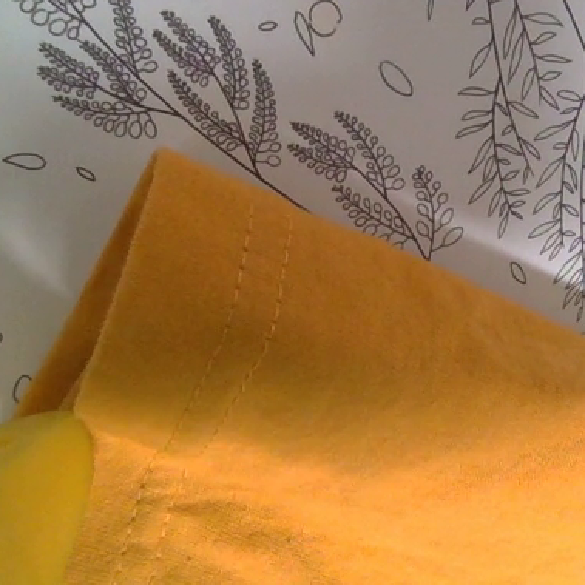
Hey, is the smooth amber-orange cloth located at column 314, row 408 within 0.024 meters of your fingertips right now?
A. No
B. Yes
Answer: B
